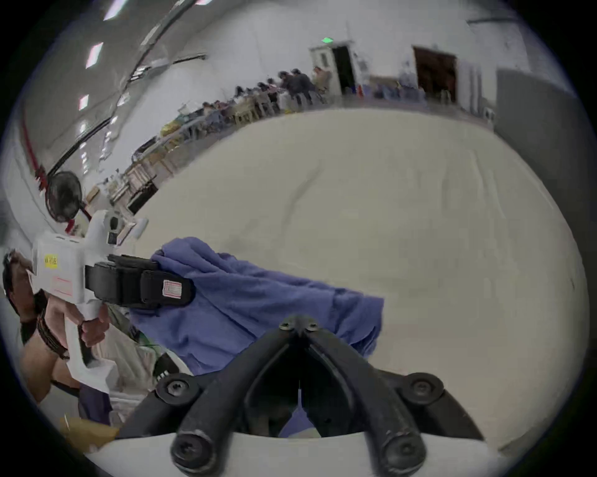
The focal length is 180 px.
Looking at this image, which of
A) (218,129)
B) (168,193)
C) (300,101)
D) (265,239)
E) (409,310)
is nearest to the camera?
(409,310)

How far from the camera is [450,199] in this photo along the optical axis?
281mm

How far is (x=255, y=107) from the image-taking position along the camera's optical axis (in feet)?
14.230

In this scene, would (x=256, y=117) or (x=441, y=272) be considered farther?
(x=256, y=117)

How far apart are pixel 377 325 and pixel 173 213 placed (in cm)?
67.7

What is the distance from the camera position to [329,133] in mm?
650

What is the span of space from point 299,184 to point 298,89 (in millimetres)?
4797

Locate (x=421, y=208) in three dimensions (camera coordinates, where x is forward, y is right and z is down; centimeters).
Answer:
(28.5, 23.8, -5.8)

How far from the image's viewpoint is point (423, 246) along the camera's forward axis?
23.7cm

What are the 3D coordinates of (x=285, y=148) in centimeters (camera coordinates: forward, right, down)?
(62.9, -4.9, -35.1)

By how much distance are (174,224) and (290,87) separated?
476.8 centimetres

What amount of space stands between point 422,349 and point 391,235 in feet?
0.592

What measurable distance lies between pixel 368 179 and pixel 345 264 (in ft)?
0.773

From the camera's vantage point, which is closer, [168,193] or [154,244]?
[154,244]

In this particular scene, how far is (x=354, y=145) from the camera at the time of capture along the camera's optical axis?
1.699ft

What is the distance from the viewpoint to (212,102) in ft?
20.707

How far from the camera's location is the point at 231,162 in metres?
0.689

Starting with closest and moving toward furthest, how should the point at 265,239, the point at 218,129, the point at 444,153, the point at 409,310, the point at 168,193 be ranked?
1. the point at 409,310
2. the point at 265,239
3. the point at 444,153
4. the point at 168,193
5. the point at 218,129

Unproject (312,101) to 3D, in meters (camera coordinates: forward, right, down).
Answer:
(4.142, 0.411, -4.013)

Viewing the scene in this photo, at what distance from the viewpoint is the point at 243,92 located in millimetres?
3839

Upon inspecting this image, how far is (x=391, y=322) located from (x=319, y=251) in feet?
0.501

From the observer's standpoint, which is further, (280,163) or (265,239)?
(280,163)

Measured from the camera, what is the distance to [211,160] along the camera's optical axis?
2.724ft
